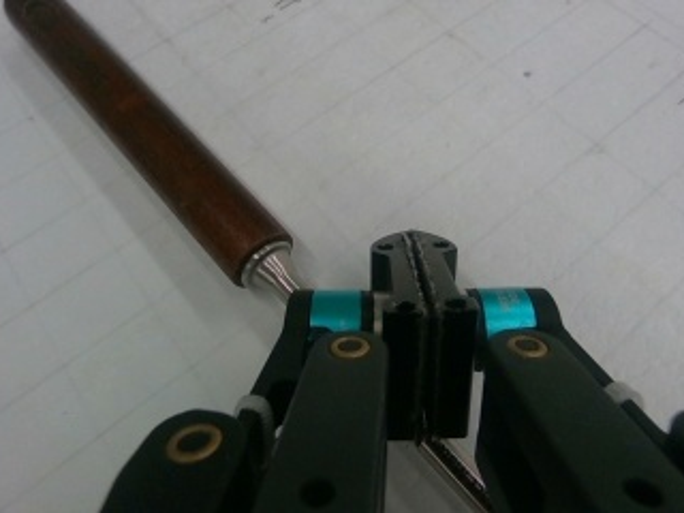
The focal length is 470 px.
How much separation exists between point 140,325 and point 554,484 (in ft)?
0.318

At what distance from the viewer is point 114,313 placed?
116 millimetres

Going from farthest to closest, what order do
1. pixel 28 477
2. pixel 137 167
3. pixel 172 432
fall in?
1. pixel 137 167
2. pixel 28 477
3. pixel 172 432

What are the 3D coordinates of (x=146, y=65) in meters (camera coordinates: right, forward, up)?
(-0.061, 0.148, 0.060)

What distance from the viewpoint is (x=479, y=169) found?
122 mm

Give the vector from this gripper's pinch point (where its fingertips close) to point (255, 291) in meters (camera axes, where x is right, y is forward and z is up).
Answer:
(-0.035, 0.003, -0.002)

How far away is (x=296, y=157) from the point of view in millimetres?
129

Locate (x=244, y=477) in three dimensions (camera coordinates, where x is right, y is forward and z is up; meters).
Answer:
(-0.011, 0.055, -0.026)

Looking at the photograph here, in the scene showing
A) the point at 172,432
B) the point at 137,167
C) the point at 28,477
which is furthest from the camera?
the point at 137,167

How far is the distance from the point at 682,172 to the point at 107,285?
5.93 inches

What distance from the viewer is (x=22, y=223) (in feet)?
0.424

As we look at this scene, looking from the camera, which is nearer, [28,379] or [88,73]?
[28,379]

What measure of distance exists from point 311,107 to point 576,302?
0.088m

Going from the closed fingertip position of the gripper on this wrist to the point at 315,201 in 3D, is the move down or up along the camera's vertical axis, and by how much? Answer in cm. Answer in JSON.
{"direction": "up", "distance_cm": 2.1}

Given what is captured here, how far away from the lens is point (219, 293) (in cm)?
11.6

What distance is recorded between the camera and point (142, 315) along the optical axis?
0.378 feet

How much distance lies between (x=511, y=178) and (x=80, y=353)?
116 millimetres

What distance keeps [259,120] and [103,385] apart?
80 mm

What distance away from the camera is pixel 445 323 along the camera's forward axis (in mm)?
73

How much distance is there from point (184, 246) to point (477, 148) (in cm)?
8.2

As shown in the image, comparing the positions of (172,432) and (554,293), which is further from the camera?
(554,293)

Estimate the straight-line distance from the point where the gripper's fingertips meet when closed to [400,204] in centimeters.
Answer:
2.1

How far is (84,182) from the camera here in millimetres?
133

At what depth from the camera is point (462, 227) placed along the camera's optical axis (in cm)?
11.5

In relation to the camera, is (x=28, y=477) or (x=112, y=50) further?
(x=112, y=50)

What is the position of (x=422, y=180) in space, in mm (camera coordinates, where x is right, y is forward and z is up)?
(21, 122, 20)

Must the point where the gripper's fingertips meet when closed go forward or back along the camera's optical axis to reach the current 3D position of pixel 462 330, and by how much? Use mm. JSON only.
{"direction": "back", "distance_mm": 38}
